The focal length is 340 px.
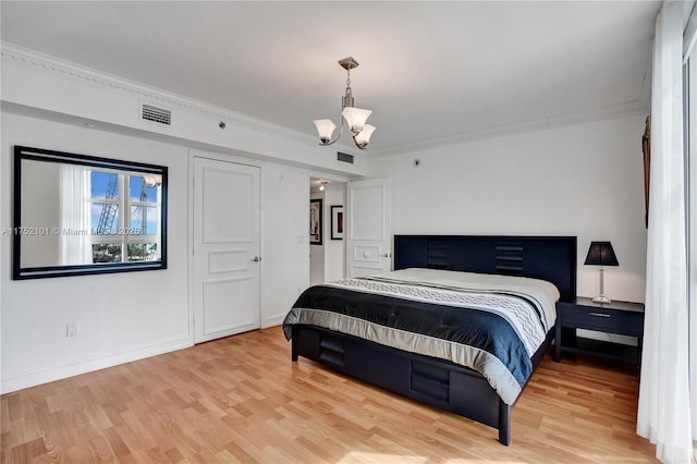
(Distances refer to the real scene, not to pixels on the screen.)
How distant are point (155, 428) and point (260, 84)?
8.77 feet

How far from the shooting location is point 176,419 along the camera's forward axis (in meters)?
2.25

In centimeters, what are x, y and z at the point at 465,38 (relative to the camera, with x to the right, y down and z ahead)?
(77, -127, 226)

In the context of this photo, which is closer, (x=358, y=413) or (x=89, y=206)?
(x=358, y=413)

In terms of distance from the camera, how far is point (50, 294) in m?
2.82

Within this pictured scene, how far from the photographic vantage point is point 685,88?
2039mm

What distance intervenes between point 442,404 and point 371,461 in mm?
662

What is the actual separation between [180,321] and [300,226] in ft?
6.42

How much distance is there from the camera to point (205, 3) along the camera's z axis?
192 cm

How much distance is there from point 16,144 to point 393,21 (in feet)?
9.70

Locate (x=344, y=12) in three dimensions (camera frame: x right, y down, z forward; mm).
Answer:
(-22, -1264, 1975)

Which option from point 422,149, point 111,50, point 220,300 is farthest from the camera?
point 422,149

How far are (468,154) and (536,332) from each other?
104 inches

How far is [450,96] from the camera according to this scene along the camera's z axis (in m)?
3.22

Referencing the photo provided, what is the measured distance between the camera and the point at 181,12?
78.9 inches

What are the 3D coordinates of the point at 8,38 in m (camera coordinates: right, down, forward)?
(-2.27, -1.29, 2.29)

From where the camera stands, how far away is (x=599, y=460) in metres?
1.85

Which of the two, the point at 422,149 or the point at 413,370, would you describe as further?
the point at 422,149

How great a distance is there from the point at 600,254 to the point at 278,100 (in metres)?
3.42

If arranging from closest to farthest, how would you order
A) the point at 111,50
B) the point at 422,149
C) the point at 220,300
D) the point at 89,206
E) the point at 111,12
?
the point at 111,12 → the point at 111,50 → the point at 89,206 → the point at 220,300 → the point at 422,149

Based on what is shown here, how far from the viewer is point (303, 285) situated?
16.3 ft

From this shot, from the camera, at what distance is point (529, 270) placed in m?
3.91

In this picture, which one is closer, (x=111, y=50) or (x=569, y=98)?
(x=111, y=50)
